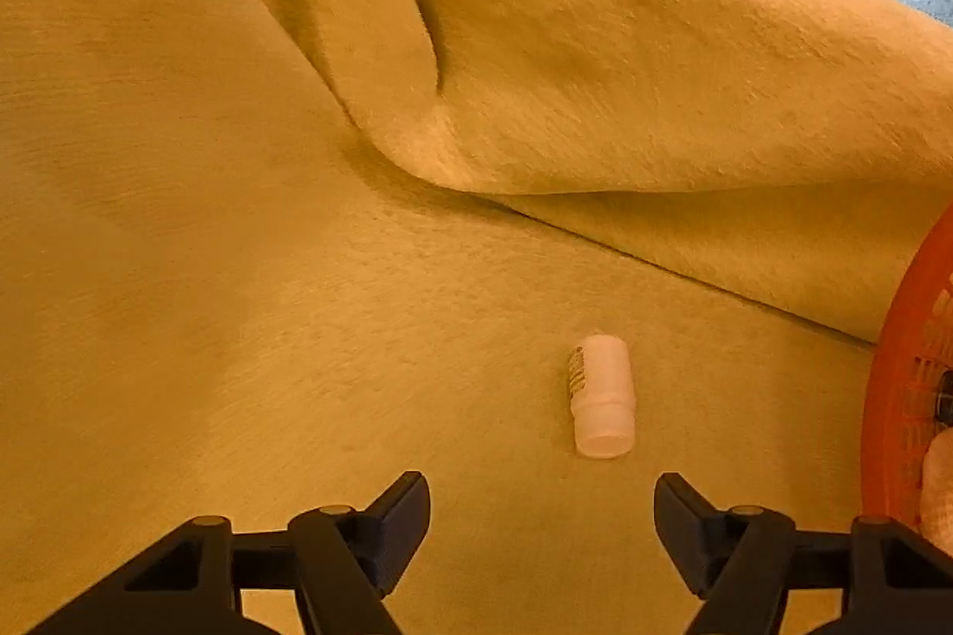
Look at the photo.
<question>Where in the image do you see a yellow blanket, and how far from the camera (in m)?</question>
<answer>(171, 239), 0.177 meters</answer>
